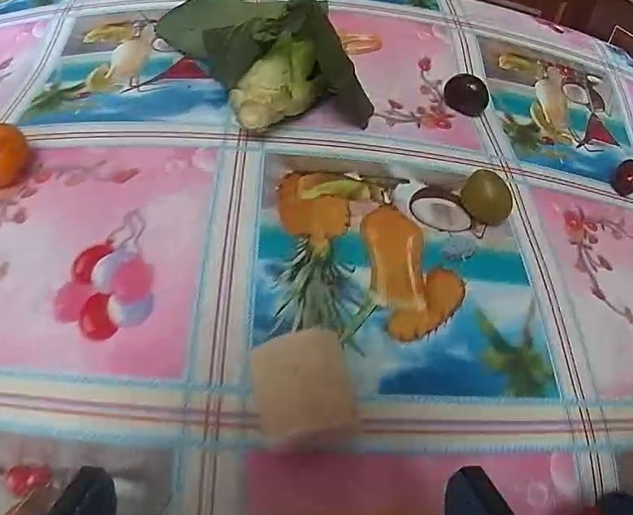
How much is the distance from the surface at column 76, row 435 to the surface at column 421, row 119? Reply in plain English.
=> It comes to 24 cm.
how much deeper in the frame is the surface at column 202, row 130 than the surface at column 14, row 389
Reply in plain English.
=> Just about 10 cm.
What's the distance between the surface at column 14, row 389 and the surface at column 364, row 71? Reply in plain English.
=> Roughly 26 cm in a straight line.
How far from the camera would you say the surface at column 364, row 71 is? Reply in plain English.
=> It's 30 cm away.
Quick check: how far is the surface at column 501, row 83 from the surface at column 202, row 130? Reply in plain English.
=> Somewhere around 21 cm.
i need the depth for the surface at column 199, row 32
Reply in plain English.
=> About 27 cm from the camera.
How far away from the viewer does the surface at column 421, row 119 sit? Reply in plain English.
=> It's roughly 28 cm from the lens.
